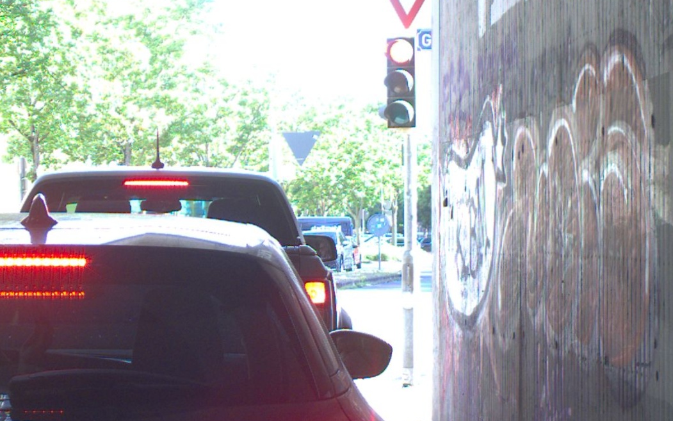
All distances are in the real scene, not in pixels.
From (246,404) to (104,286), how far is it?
421 millimetres

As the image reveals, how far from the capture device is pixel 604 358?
1008cm

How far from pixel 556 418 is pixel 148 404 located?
724 centimetres

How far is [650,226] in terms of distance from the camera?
913cm

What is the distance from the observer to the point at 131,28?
69.2m

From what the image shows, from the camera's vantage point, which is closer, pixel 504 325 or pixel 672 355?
pixel 672 355

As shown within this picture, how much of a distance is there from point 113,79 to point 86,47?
3706 millimetres

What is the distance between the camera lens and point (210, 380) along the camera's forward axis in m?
4.54

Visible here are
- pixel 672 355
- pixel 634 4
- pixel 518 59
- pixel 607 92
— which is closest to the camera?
pixel 672 355

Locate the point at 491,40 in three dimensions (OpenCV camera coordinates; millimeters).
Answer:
(977, -1064, 13916)

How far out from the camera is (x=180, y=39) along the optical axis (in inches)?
3059

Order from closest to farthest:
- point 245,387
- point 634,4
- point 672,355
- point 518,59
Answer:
point 245,387
point 672,355
point 634,4
point 518,59

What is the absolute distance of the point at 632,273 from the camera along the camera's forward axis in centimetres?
950

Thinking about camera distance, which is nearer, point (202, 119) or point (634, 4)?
point (634, 4)

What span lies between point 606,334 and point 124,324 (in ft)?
18.6

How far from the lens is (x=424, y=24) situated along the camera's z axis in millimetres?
19730

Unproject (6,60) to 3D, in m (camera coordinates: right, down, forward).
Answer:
(-9.04, -4.08, 59.80)

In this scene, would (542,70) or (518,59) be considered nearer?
(542,70)

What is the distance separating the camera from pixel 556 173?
450 inches

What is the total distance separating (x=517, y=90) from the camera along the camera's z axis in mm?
12851

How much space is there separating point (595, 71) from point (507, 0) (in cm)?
287

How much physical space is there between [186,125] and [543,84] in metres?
66.6

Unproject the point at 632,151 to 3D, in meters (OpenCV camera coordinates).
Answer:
(1.27, -0.25, 9.48)
